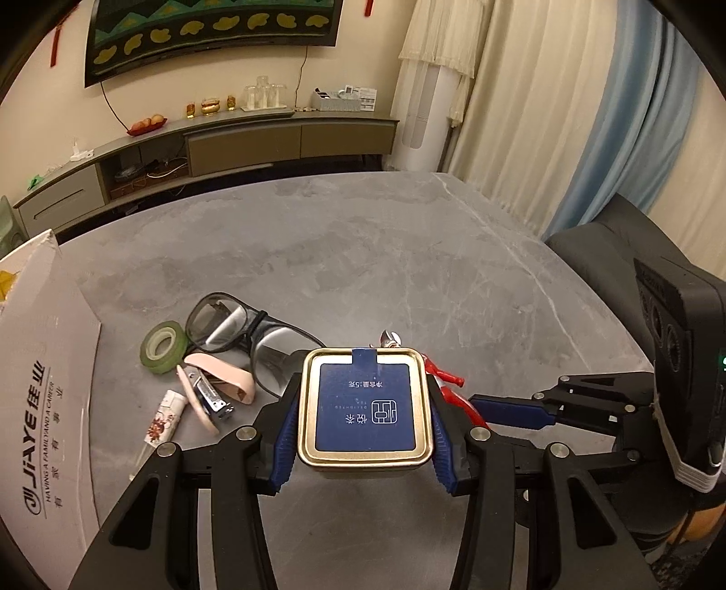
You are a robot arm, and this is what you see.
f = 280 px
Q1. Does the point at [169, 494] appear deeper in the image than the point at [164, 107]? True or false?
A1. false

Q2. What's the depth of the point at [473, 430] in this frame? A rough figure will do.
A2. 77mm

Q3. Is the point at [141, 327] or is the point at [339, 217] the farther one from the camera?
A3. the point at [339, 217]

Q4. What depth does the camera see the point at [330, 273] at? A rough figure will do.
A4. 292mm

Q5. How far from the point at [164, 107] is the point at [330, 273]? A rough figure will do.
A5. 1618mm

Q6. Estimate the distance from the camera to the point at [153, 345]. A rough figure will do.
A6. 188mm

Q7. How far apart, point to point, are the point at [473, 430] and the point at [153, 345]? A rough figure will do.
A7. 242mm

